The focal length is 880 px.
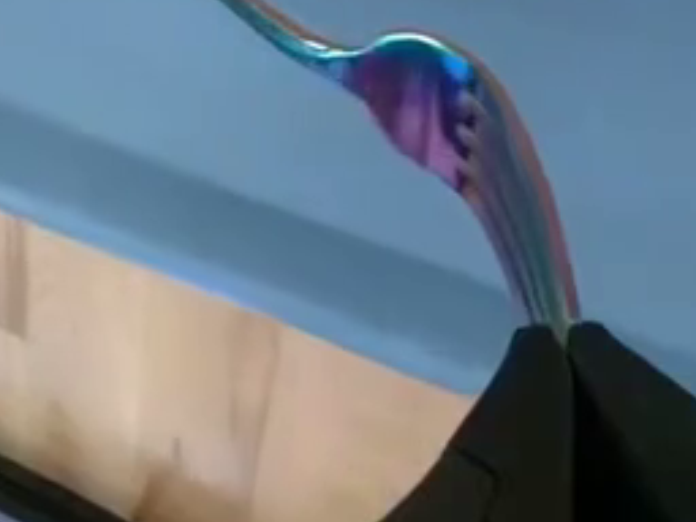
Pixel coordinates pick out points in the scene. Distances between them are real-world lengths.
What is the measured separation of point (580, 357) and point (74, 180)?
0.19 metres

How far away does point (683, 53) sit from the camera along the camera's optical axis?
0.18m

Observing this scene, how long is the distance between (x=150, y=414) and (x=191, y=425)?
0.02m

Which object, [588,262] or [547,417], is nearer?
[547,417]

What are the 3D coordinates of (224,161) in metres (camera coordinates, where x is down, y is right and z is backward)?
(-0.027, -0.033, -0.247)

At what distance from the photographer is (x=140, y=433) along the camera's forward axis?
0.32 m

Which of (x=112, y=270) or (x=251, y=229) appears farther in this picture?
(x=112, y=270)

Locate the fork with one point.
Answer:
(433,110)

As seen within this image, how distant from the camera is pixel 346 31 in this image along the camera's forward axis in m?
0.21

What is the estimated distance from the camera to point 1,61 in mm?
269

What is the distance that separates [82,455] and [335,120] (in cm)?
18.6

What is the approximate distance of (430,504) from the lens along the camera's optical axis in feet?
0.21

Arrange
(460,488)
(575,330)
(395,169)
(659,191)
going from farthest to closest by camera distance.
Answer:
(395,169) > (659,191) > (575,330) > (460,488)

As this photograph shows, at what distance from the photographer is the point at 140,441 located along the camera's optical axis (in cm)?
32.4

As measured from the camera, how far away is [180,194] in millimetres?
252

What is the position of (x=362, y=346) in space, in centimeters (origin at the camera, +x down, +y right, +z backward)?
(2.2, 0.5, -22.7)

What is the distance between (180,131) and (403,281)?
7.5 centimetres

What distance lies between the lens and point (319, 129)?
0.23m
